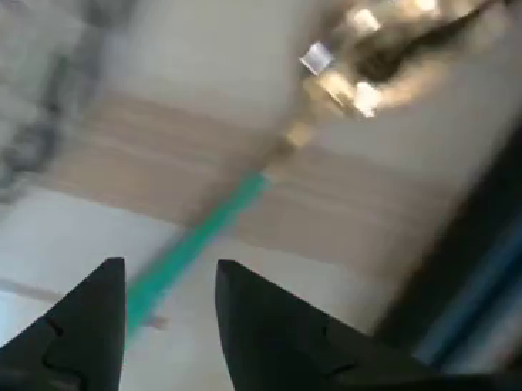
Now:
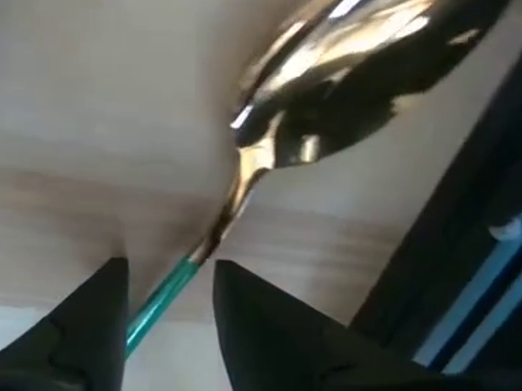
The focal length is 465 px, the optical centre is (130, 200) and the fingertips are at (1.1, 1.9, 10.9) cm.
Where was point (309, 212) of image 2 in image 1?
[365, 160]
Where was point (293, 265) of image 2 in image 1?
[348, 206]
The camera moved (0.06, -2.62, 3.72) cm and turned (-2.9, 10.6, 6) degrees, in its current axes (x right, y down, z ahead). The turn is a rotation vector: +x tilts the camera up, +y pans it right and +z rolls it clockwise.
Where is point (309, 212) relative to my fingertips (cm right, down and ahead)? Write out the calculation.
Match in image 1: (365, 160)
Lens distortion: small
Without the rotation = (365, 160) rotated by (2.9, -10.6, -6) degrees = (260, 121)
Parallax in y = 121 - 212 = -91 px
Pixels from centre = 121 - 200 = -79 px
Depth = (focal length * move down - pixels from centre * move ahead) / parallax = (465 * (-2.62) - (-79) * 3.72) / (-91) = (-1218.3 - (-293.88)) / (-91) = -924.42 / (-91) = 10.2 cm
Right of the camera = (x - centre x) * depth / focal length = (309 - 130) * 10.2 / 465 = 3.9 cm
Down from the camera = (y - centre y) * depth / focal length = (212 - 200) * 10.2 / 465 = 0.3 cm
Offset = (right, down, depth) - fingertips = (3.9, 0.3, 10.2) - (1.1, 1.9, 10.9) = (2.8, -1.6, -0.7) cm
If I closed now, would that point be between the fingertips? maybe
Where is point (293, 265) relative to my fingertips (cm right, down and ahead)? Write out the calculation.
Match in image 1: (348, 206)
Lens distortion: small
Without the rotation = (348, 206) rotated by (2.9, -10.6, -6) degrees = (249, 166)
Parallax in y = 166 - 265 = -99 px
Pixels from centre = 166 - 200 = -34 px
Depth = (focal length * move down - pixels from centre * move ahead) / parallax = (465 * (-2.62) - (-34) * 3.72) / (-99) = (-1218.3 - (-126.48)) / (-99) = -1091.82 / (-99) = 11.0 cm
Right of the camera = (x - centre x) * depth / focal length = (293 - 130) * 11.0 / 465 = 3.9 cm
Down from the camera = (y - centre y) * depth / focal length = (265 - 200) * 11.0 / 465 = 1.5 cm
Offset = (right, down, depth) - fingertips = (3.9, 1.5, 11.0) - (1.1, 1.9, 10.9) = (2.8, -0.4, 0.1) cm
If I closed now, would that point be between the fingertips? maybe
